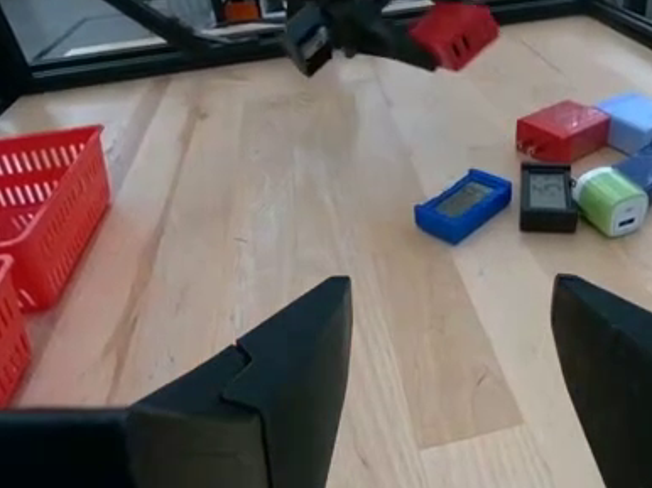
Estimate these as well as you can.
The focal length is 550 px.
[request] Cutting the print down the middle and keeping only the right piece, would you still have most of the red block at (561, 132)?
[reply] yes
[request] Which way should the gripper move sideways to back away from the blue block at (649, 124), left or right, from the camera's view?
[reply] left
